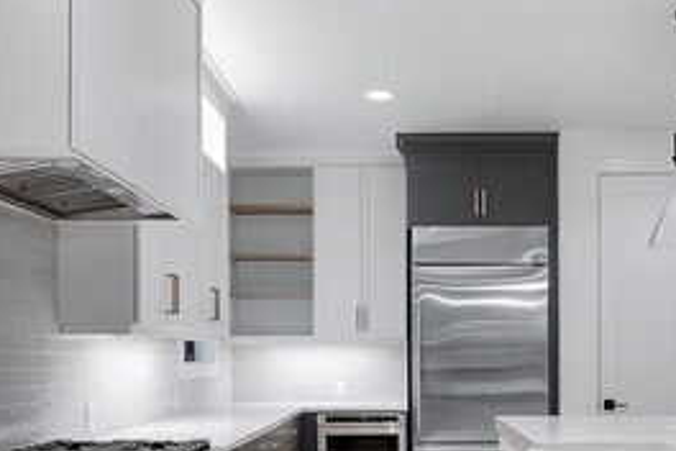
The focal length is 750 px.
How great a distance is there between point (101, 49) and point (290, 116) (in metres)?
2.57

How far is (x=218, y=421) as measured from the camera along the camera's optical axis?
3914 mm

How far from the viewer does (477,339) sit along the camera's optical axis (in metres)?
4.61

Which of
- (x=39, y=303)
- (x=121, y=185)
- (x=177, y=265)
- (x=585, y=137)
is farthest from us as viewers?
(x=585, y=137)

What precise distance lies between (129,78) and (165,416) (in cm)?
222

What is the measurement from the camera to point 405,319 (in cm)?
507

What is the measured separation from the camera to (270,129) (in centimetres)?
490

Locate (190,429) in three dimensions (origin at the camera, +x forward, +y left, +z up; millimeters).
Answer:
(3449, 684, -964)

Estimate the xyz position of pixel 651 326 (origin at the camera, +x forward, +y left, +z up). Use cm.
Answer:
(453, -199, -64)

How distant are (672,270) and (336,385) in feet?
8.03

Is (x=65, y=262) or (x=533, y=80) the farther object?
(x=533, y=80)

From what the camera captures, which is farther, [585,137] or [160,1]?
[585,137]

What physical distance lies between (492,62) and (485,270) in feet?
4.64

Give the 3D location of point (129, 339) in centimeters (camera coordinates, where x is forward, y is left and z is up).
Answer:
(355, 97, -55)

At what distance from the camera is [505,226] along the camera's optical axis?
475 cm

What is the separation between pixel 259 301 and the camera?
5452 mm

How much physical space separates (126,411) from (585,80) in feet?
9.30

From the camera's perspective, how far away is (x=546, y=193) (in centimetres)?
479

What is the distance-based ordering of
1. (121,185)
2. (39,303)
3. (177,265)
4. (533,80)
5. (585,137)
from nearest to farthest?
(121,185), (39,303), (177,265), (533,80), (585,137)

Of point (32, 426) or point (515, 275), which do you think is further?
point (515, 275)

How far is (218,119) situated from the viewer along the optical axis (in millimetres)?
4229

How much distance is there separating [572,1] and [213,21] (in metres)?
1.51

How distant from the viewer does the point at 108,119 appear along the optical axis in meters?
2.12
